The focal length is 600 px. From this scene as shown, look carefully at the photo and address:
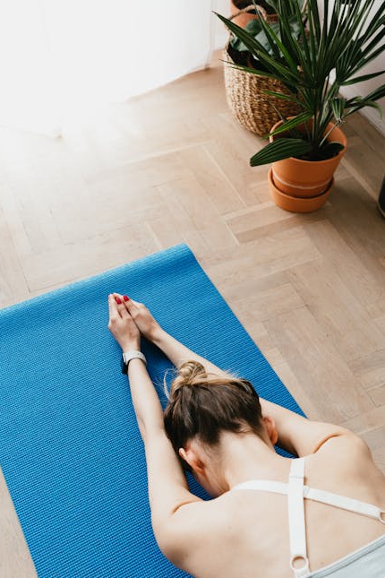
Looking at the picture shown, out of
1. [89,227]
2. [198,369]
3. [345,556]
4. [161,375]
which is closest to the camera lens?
[345,556]

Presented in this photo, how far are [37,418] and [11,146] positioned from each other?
4.32 feet

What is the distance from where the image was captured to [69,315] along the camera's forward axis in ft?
6.78

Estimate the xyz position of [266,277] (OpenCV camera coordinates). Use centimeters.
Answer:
(27, -4, 222)

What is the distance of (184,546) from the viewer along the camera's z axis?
1.32 m

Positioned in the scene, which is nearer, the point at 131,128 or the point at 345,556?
the point at 345,556

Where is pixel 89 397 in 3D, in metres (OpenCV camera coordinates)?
(-0.32, 0.34, 1.89)

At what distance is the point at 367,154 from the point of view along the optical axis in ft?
8.58

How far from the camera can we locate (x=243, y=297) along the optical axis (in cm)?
216

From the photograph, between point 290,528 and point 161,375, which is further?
point 161,375

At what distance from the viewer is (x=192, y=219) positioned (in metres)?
2.37

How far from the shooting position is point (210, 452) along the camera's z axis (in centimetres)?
137

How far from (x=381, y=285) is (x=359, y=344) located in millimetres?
283

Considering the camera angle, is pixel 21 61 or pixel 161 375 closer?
pixel 161 375

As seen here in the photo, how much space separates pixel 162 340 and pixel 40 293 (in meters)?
0.51

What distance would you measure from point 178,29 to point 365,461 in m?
2.14

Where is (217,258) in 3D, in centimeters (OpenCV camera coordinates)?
(9, -11, 226)

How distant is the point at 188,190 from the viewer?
2468 millimetres

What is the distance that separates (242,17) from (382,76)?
66 centimetres

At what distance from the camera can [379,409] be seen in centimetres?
191

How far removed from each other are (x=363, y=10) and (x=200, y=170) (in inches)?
37.1

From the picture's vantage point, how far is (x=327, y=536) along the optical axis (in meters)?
1.19

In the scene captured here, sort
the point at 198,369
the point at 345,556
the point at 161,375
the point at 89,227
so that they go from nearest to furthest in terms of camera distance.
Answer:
the point at 345,556 < the point at 198,369 < the point at 161,375 < the point at 89,227
